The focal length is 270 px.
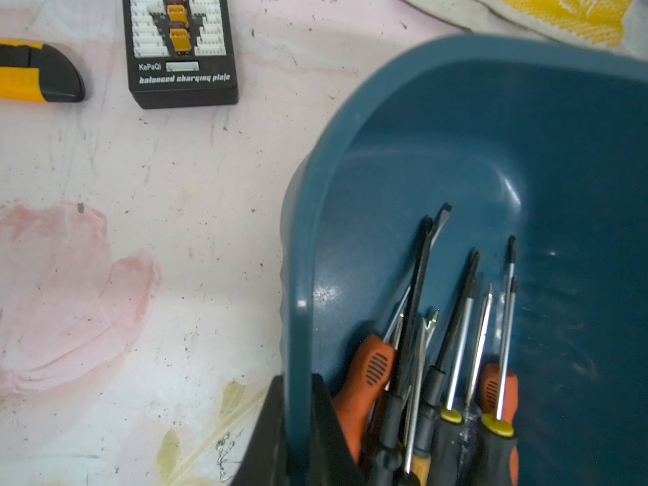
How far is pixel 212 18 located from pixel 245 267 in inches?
6.50

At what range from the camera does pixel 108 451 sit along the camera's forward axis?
150mm

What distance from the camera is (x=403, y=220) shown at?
6.33 inches

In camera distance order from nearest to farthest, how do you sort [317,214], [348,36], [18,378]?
[317,214]
[18,378]
[348,36]

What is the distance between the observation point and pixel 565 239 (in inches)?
6.57

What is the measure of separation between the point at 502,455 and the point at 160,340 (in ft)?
0.669

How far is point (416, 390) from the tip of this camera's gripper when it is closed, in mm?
89

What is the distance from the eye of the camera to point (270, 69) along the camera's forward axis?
0.204 meters

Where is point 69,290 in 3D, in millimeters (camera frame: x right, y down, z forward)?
(-158, 28, 154)

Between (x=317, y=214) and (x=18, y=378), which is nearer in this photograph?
(x=317, y=214)

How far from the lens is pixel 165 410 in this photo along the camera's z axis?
0.159 metres

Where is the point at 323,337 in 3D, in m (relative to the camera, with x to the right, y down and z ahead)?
(-0.001, 0.049, 0.153)

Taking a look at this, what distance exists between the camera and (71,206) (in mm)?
160

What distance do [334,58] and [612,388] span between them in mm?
256

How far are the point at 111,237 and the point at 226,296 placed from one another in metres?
0.082

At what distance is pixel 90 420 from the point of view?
14.9cm

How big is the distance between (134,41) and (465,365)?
0.286 meters

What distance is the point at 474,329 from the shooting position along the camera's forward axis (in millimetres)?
177

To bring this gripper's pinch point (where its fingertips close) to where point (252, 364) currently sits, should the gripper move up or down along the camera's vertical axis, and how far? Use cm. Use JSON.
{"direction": "down", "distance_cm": 2.5}

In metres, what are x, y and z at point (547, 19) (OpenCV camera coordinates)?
(0.186, -0.176, 0.246)

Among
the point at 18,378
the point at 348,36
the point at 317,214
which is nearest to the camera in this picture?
the point at 317,214

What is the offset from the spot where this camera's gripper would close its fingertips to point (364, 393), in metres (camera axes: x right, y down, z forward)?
(0.030, 0.025, 0.051)

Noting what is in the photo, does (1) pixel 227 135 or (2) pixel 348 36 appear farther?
(2) pixel 348 36

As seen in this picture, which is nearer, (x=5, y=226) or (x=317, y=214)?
(x=317, y=214)

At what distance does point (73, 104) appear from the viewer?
16.7cm

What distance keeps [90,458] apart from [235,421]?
83 mm

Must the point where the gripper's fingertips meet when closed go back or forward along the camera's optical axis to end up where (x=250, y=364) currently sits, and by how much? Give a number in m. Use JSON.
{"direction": "forward", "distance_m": 0.079}
